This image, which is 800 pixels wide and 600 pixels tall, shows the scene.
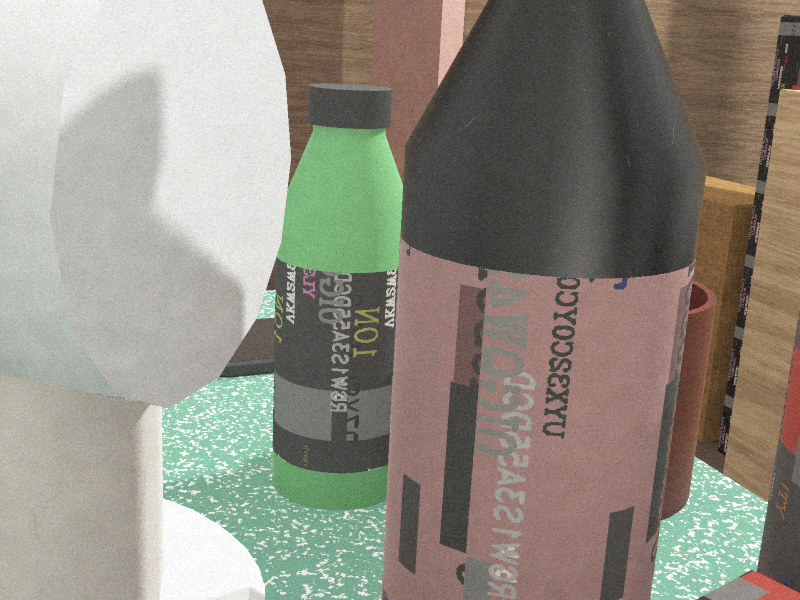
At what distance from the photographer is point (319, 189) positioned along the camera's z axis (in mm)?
351

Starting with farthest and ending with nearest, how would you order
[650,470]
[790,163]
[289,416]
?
[790,163], [289,416], [650,470]

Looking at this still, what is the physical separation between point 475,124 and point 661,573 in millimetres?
199

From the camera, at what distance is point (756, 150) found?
9.825 ft

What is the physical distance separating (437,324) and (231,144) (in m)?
0.060

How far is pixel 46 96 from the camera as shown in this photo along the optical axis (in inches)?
6.50

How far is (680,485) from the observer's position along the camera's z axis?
1.262 feet

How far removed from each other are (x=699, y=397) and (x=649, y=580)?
14.8cm

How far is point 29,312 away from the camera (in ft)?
0.578

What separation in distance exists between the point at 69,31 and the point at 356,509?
9.64 inches

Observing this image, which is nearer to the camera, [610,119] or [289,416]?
[610,119]

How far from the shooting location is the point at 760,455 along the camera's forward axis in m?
0.843

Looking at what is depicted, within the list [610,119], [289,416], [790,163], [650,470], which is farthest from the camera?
[790,163]

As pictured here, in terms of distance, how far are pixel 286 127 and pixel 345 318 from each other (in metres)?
0.119

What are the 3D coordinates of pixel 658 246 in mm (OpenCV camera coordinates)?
(54, -11, 213)

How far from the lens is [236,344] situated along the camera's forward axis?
23.7 cm

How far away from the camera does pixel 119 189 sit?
183 millimetres

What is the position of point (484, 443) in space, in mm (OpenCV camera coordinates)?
(18, 31, 221)

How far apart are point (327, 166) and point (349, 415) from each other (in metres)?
0.090

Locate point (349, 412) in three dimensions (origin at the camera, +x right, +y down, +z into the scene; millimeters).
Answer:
(-18, 41, 366)

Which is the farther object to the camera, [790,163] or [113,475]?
[790,163]

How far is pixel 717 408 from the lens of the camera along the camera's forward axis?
6.727 feet

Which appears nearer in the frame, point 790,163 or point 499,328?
point 499,328
